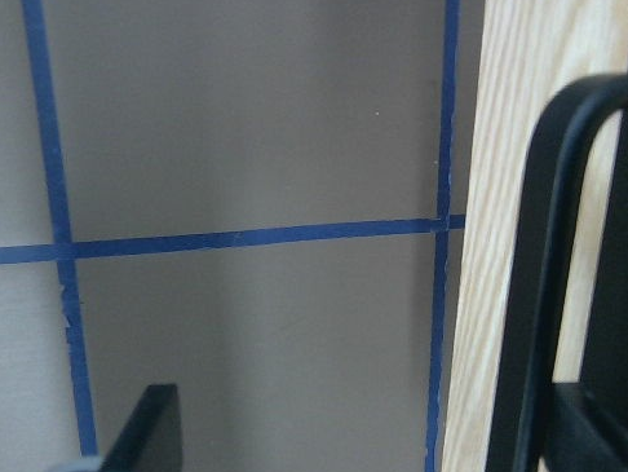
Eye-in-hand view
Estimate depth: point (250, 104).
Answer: 32 cm, roughly.
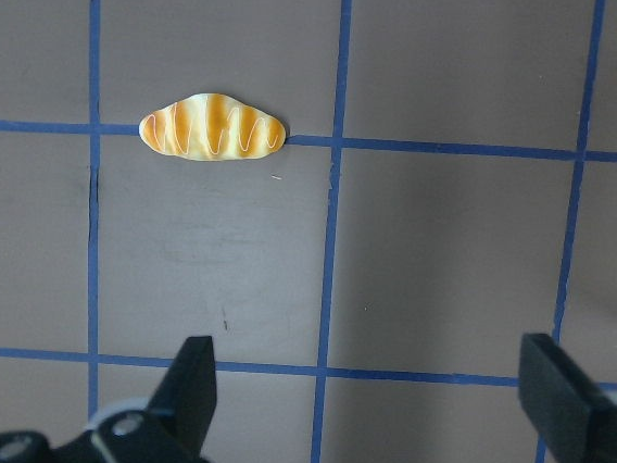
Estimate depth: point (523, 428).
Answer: 48 cm, roughly.
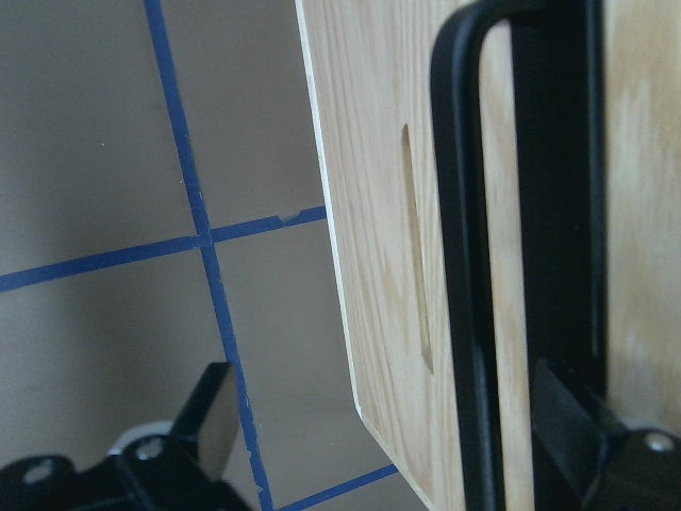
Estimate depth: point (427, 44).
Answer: 19 cm, roughly.
